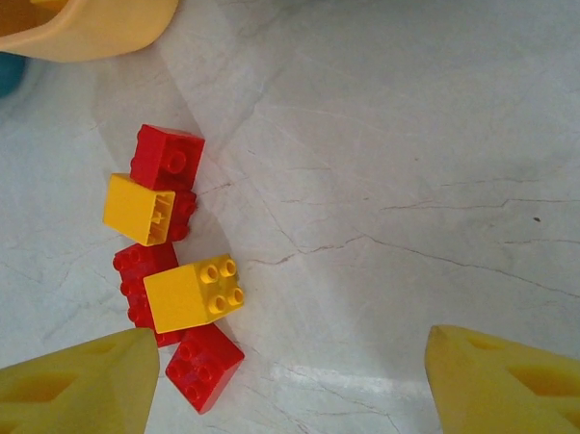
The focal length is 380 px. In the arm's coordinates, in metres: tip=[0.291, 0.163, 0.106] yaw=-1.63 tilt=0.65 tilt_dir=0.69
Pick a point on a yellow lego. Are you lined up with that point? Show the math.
Yellow lego: pixel (191, 294)
Spot straight below the gripper: (382, 277)
Error right in the picture ~ -0.091 m
Error up in the picture ~ -0.010 m
Picture right, in the arm's axes = (cos(yaw), sin(yaw)) = (cos(-1.63), sin(-1.63)) = (-0.059, -0.998)
Picture up, in the arm's axes = (-sin(yaw), cos(yaw)) = (0.998, -0.059)
Move = error right * picture right + error up * picture up = -0.091 * (-0.059, -0.998) + (-0.010) * (0.998, -0.059) = (-0.005, 0.091) m
Target = tip + move = (0.291, 0.163) + (-0.005, 0.091) = (0.286, 0.254) m
Length of the move = sqrt((-0.005)**2 + 0.091**2) = 0.091 m
Lined up (within 0.02 m)? 0.091 >= 0.02, so no
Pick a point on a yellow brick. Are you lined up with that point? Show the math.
Yellow brick: pixel (138, 212)
Spot straight below the gripper: (382, 277)
Error right in the picture ~ -0.126 m
Error up in the picture ~ 0.032 m
Picture right, in the arm's axes = (cos(yaw), sin(yaw)) = (cos(-1.63), sin(-1.63)) = (-0.059, -0.998)
Picture up, in the arm's axes = (-sin(yaw), cos(yaw)) = (0.998, -0.059)
Move = error right * picture right + error up * picture up = -0.126 * (-0.059, -0.998) + 0.032 * (0.998, -0.059) = (0.039, 0.124) m
Target = tip + move = (0.291, 0.163) + (0.039, 0.124) = (0.330, 0.287) m
Length of the move = sqrt(0.039**2 + 0.124**2) = 0.130 m
Lined up (within 0.02 m)? 0.130 >= 0.02, so no
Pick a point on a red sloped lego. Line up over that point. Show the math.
Red sloped lego: pixel (206, 359)
Spot straight below the gripper: (382, 277)
Error right in the picture ~ -0.093 m
Error up in the picture ~ -0.050 m
Picture right, in the arm's axes = (cos(yaw), sin(yaw)) = (cos(-1.63), sin(-1.63)) = (-0.059, -0.998)
Picture up, in the arm's axes = (-sin(yaw), cos(yaw)) = (0.998, -0.059)
Move = error right * picture right + error up * picture up = -0.093 * (-0.059, -0.998) + (-0.050) * (0.998, -0.059) = (-0.044, 0.096) m
Target = tip + move = (0.291, 0.163) + (-0.044, 0.096) = (0.247, 0.259) m
Length of the move = sqrt((-0.044)**2 + 0.096**2) = 0.106 m
Already lined up (within 0.02 m)? 0.106 >= 0.02, so no
